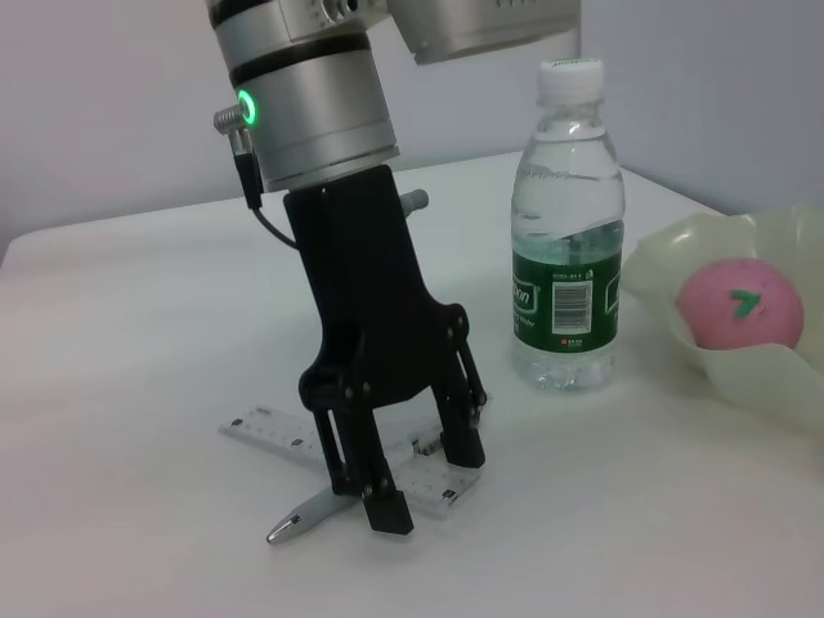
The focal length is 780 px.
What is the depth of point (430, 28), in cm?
27.3
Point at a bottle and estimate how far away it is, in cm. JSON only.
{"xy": [568, 198], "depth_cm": 39.2}
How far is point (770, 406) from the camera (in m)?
0.39
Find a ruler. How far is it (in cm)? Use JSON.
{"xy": [433, 486], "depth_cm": 37.3}
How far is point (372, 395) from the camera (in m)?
0.31
